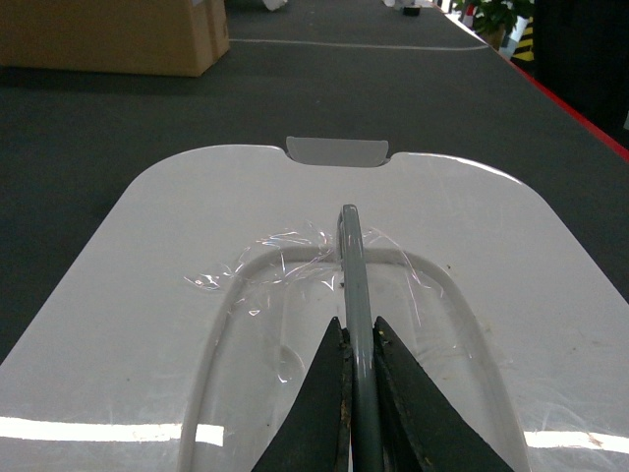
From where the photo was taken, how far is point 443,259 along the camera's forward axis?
165 millimetres

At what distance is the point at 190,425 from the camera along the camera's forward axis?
0.114 meters

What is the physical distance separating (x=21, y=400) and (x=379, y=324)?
4.25 inches

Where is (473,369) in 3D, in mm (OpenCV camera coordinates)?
(57, 47, 151)

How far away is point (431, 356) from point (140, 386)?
10.3cm

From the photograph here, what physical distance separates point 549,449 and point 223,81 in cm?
90.5

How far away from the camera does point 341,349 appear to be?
87 mm

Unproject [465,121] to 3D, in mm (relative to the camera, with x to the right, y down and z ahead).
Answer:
(269, -237, 749)

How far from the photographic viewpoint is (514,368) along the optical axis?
5.12 inches

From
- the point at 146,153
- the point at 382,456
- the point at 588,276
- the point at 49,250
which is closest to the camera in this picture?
the point at 382,456

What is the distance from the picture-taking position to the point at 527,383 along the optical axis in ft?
0.404

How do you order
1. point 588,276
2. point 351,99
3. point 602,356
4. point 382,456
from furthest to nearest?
point 351,99 > point 588,276 > point 602,356 > point 382,456

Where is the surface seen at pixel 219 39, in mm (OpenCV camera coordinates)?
(-255, -508, 970)

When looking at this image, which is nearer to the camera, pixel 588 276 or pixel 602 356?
pixel 602 356

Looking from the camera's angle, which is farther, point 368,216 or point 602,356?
point 368,216

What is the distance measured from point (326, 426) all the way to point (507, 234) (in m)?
0.150

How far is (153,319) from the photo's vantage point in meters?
0.140

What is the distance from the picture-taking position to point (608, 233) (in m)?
0.477

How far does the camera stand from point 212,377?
0.146 m

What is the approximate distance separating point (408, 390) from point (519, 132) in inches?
30.18

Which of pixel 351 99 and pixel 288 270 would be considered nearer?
pixel 288 270

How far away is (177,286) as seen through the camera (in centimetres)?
15.1

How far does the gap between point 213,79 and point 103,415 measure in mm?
882
